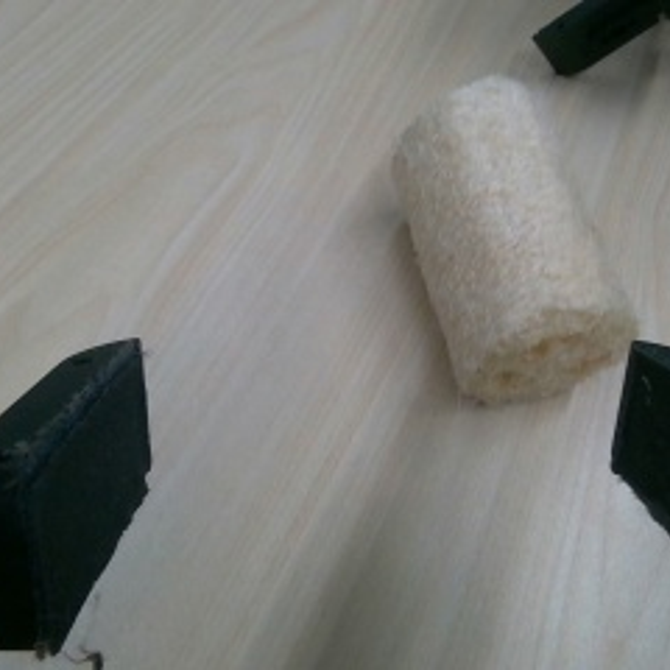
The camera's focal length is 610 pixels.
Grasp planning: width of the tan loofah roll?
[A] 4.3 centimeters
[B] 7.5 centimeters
[A]
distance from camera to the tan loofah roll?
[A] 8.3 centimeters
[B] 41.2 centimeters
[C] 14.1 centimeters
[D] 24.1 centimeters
[C]
